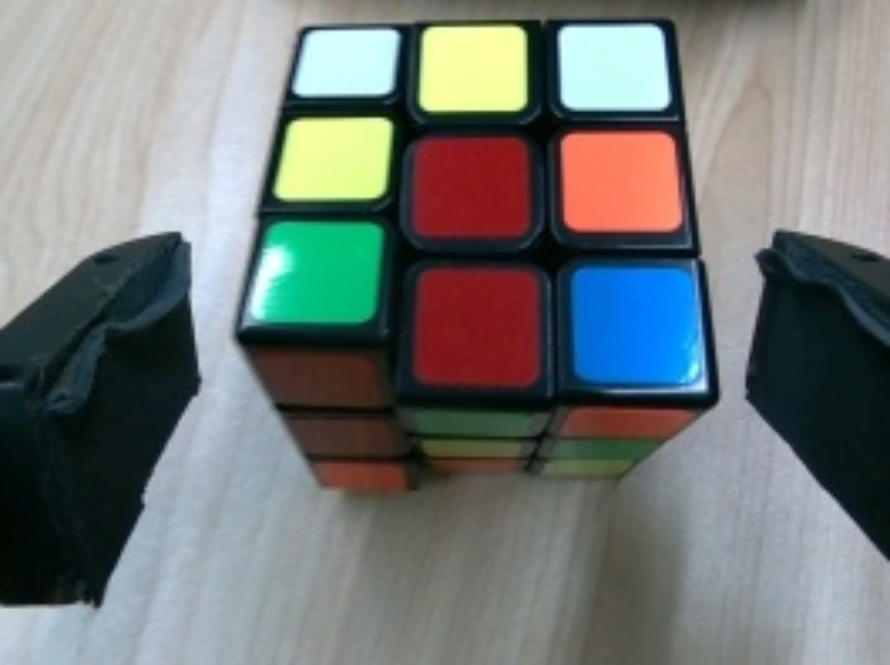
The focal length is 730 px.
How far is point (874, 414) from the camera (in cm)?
7.5
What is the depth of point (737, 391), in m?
0.14
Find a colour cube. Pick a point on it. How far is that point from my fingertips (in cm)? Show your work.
Where the fingertips would meet: at (488, 305), depth: about 11.2 cm
Colour cube: at (475, 324), depth: about 8.0 cm
Ahead = object depth - fingertip depth = 8.0 - 11.2 = -3.2 cm
Right of the fingertips: about -0.4 cm
Down from the fingertips: about 0.2 cm
Distance = sqrt(ahead^2 + right^2 + down^2) = sqrt((-3.2)^2 + (-0.4)^2 + 0.2^2) = 3.2 cm
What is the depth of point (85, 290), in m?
0.08
